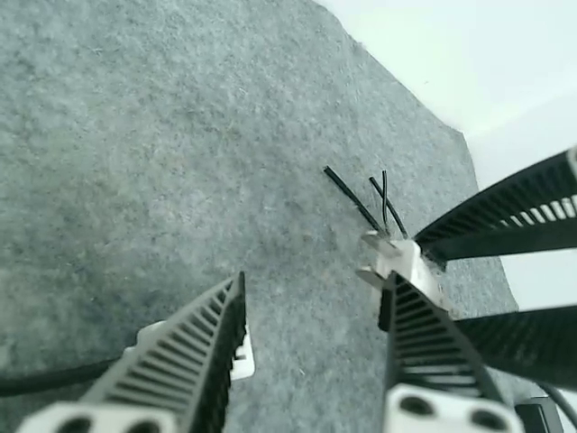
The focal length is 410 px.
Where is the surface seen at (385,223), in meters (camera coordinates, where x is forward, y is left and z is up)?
(0.387, -0.094, -0.005)

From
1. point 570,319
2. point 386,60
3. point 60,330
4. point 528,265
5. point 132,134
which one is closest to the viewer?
point 570,319

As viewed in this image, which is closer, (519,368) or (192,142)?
(519,368)

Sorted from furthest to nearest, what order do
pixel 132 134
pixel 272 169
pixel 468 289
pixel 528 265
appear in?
pixel 528 265
pixel 468 289
pixel 272 169
pixel 132 134

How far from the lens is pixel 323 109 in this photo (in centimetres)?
38.6

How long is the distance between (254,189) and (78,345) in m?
0.14

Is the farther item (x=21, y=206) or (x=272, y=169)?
(x=272, y=169)

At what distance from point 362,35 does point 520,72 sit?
0.28 meters

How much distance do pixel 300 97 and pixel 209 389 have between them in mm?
315

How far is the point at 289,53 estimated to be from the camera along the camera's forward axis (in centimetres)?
37.8

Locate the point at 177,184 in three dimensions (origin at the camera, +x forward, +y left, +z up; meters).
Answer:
(0.226, 0.061, 0.018)

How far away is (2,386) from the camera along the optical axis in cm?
13.6

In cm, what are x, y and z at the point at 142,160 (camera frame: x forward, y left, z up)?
(21.5, 7.6, 3.0)

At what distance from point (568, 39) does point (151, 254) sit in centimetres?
66.2

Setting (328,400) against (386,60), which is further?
(386,60)

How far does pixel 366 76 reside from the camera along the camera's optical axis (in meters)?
0.50

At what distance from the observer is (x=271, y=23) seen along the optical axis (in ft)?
1.22

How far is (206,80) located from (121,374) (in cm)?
23.3

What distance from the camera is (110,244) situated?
18.5cm

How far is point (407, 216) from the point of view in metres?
0.44

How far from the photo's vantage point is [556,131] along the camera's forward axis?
2.125ft

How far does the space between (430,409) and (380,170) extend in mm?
379

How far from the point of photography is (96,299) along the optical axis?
17.3cm
